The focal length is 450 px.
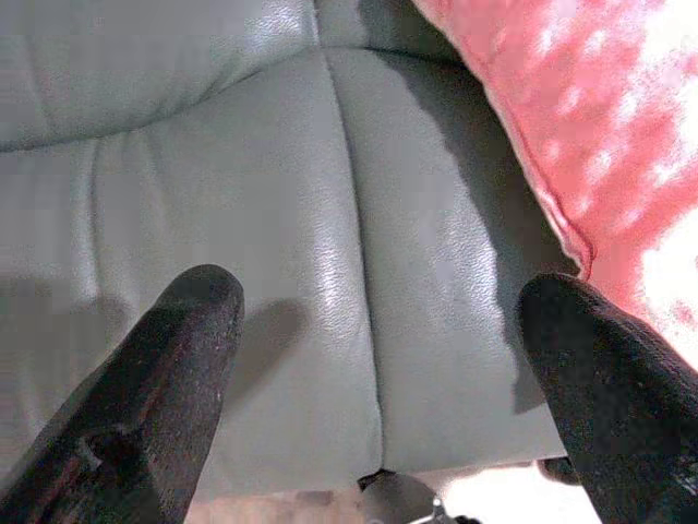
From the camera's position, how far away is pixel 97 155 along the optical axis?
22.2cm

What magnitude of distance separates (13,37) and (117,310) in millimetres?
145

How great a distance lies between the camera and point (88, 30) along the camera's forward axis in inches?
8.53

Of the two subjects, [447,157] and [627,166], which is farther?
[447,157]

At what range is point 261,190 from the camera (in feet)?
0.71

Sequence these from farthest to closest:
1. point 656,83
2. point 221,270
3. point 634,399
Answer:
point 656,83
point 221,270
point 634,399

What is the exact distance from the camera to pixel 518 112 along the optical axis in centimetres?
18.5

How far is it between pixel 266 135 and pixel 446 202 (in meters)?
0.10

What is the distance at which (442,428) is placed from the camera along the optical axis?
22.5cm

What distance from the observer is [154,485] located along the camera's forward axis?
62 millimetres

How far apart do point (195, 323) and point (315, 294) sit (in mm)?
136

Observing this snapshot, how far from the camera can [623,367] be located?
69 mm

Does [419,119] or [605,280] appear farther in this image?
[419,119]

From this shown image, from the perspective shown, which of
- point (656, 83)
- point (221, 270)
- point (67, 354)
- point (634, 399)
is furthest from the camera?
point (67, 354)

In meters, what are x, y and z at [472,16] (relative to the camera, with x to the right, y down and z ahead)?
(0.053, -0.112, 0.198)

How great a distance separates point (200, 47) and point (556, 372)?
0.743 ft

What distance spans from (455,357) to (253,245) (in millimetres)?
112

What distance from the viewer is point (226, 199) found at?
215 millimetres

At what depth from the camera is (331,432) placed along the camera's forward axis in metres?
0.22

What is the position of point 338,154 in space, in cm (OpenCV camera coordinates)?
(-0.8, -5.5, 22.0)

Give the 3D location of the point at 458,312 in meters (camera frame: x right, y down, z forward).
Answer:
(0.050, 0.024, 0.215)

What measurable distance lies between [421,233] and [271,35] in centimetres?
13.1
